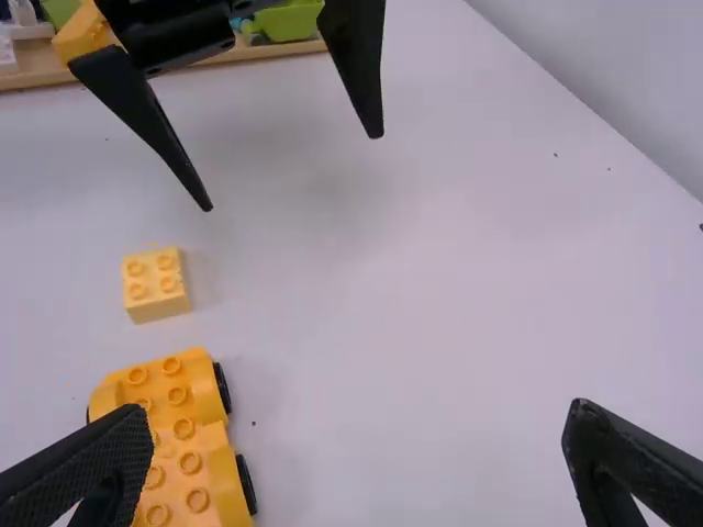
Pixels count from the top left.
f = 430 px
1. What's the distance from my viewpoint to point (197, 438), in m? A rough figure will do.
~0.19 metres
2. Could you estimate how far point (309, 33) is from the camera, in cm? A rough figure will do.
~41 centimetres
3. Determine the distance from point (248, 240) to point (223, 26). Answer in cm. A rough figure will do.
~13 centimetres
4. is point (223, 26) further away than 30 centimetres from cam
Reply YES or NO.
NO
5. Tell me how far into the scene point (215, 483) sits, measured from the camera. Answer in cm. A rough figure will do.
~18 centimetres
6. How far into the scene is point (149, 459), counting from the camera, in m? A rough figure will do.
~0.10 metres
